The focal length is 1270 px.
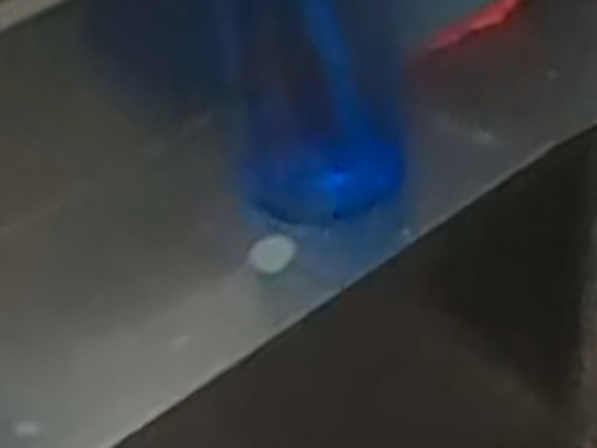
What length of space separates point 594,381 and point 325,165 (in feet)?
0.845

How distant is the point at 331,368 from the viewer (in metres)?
0.754

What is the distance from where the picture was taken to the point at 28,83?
0.672m

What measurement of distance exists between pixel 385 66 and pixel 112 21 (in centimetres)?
14.4

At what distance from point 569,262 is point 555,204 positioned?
0.054m

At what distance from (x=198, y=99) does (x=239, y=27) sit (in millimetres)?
59

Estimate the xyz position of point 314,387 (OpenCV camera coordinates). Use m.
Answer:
(0.009, 0.097, 0.765)

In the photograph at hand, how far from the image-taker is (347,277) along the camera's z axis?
64.0cm

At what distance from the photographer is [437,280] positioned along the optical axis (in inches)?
27.93

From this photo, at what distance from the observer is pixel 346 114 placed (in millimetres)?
645

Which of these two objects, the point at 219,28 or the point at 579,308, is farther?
the point at 579,308

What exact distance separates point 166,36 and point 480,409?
0.323 meters

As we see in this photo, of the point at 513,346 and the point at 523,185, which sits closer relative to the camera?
the point at 523,185

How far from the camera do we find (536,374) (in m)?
0.793

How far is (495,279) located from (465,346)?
6.0 centimetres

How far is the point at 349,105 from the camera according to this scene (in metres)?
0.644

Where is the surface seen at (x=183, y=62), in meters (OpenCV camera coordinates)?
(-0.058, -0.082, 0.637)

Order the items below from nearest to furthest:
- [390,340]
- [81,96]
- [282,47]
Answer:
[282,47], [81,96], [390,340]

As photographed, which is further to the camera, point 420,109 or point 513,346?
point 513,346

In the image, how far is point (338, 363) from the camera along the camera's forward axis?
0.750 m

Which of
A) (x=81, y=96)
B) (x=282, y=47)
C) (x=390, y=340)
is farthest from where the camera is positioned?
(x=390, y=340)

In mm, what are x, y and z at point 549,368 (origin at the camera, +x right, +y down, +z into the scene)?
(155, 89, 791)

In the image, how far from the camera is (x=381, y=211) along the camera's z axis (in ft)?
2.164
